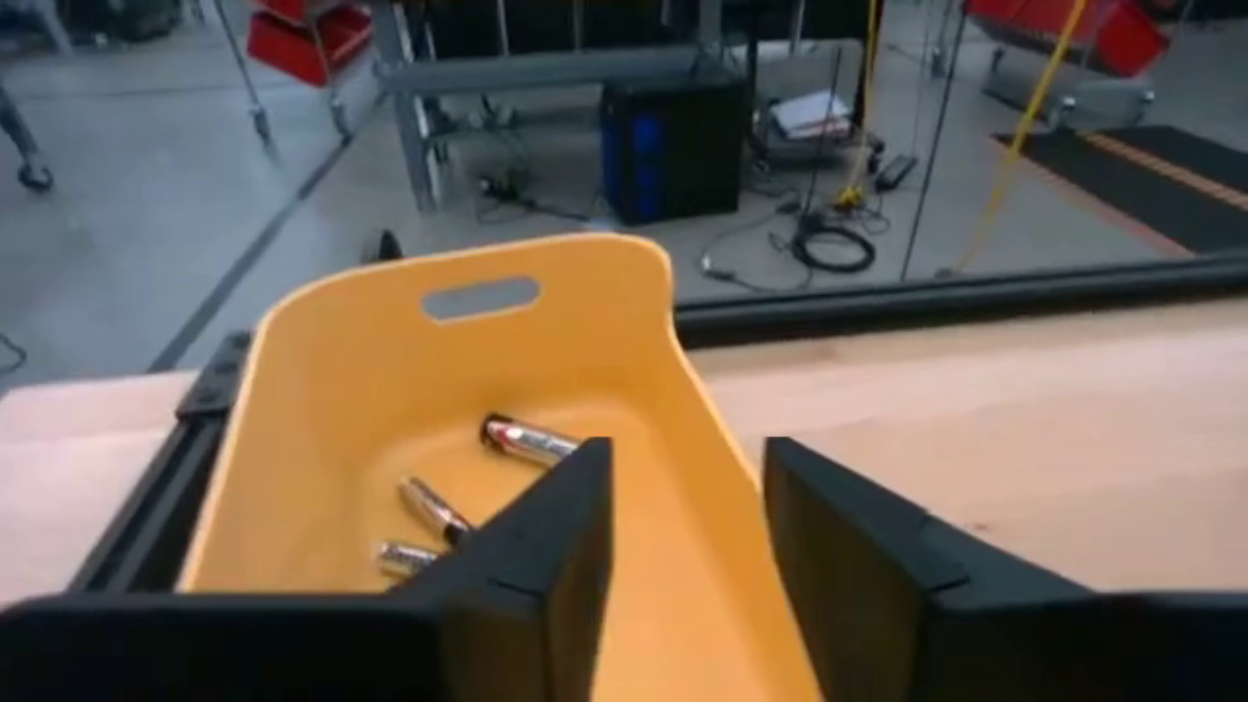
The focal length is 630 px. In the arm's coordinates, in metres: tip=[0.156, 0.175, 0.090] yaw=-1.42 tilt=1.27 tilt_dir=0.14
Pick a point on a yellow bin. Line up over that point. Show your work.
Yellow bin: at (332, 420)
Going straight down, the gripper lands: below the image
Error right in the image ≈ -0.117 m
Error up in the image ≈ 0.093 m
Image right, in the arm's axes = (cos(yaw), sin(yaw)) = (cos(-1.42), sin(-1.42)) = (0.150, -0.989)
Image up, in the arm's axes = (-sin(yaw), cos(yaw)) = (0.989, 0.150)
Move = error right × image right + error up × image up = -0.117 × (0.150, -0.989) + 0.093 × (0.989, 0.150) = (0.074, 0.130) m
Target = tip + move = (0.156, 0.175) + (0.074, 0.130) = (0.230, 0.305) m
Length of the move = √(0.074² + 0.130²) = 0.150 m
Lined up before the move (within 0.02 m)? 0.150 ≥ 0.02, so no
